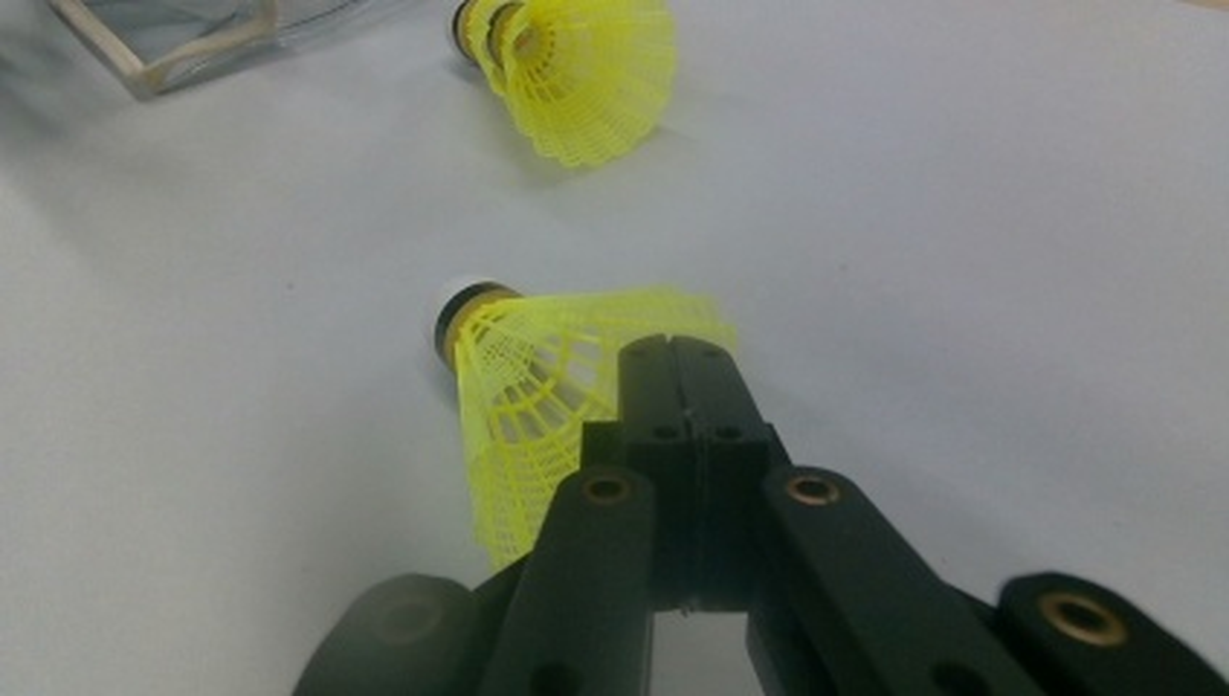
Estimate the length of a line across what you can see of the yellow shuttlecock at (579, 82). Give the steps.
Real size ≈ 6.6 cm
Edges: (488, 82), (671, 82)
Apparent size = 671 - 488 = 183 px
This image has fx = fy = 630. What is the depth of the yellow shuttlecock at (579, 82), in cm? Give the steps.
Depth = focal length · real size / apparent size = 630 · 6.6 / 183 = 22.7 cm
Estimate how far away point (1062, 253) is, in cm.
19.1
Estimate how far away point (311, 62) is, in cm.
29.0
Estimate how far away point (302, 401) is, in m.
0.174
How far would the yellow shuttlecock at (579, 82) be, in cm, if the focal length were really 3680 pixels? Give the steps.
Depth = focal length · real size / apparent size = 3680 · 6.6 / 183 = 132.7 cm
